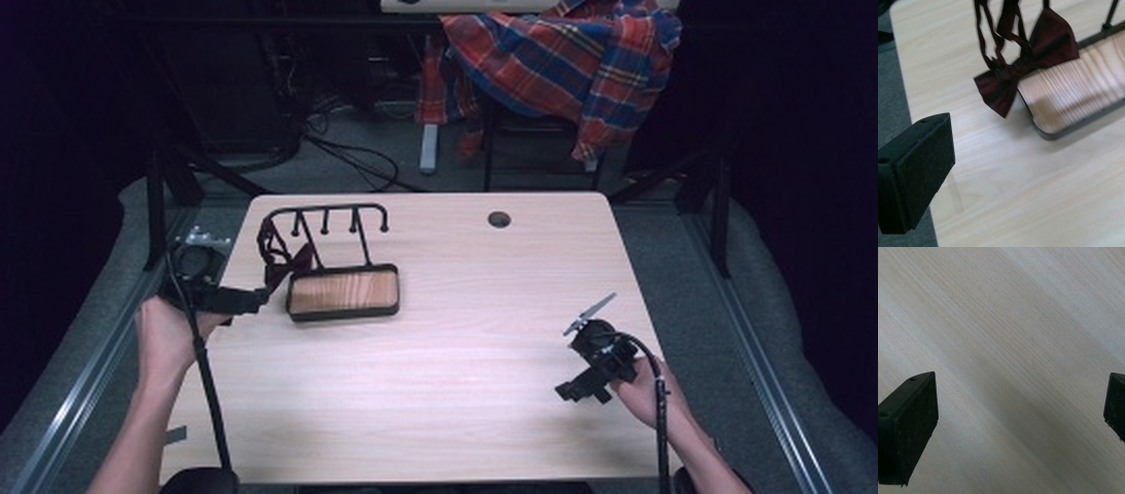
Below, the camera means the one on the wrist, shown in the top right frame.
the camera and the wood-floored tray at (1106, 76) less than 100 mm apart? Write 1 for yes and 0 for no.
0
Between point (1065, 135) and point (1077, 38), which is at greater depth?
point (1077, 38)
Depth-wise, which is further back, point (1109, 189) or point (933, 64)?
point (933, 64)
Which one is deeper in the image, point (1097, 196) or point (923, 100)?
point (923, 100)
Is the camera more than 170 mm away from point (981, 101)? Write 1 for yes and 0 for no.
1
